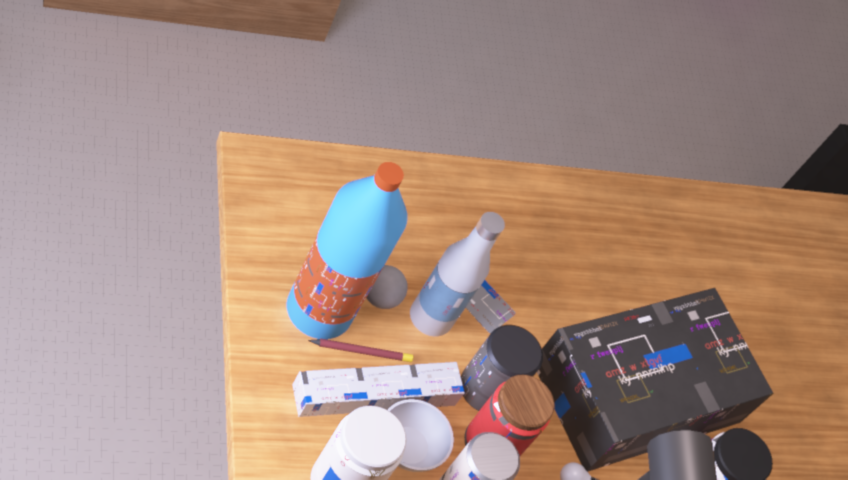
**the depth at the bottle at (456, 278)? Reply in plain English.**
The depth is 1.79 m.

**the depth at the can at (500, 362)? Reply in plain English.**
The depth is 1.78 m.

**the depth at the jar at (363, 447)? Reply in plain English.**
The depth is 1.63 m.

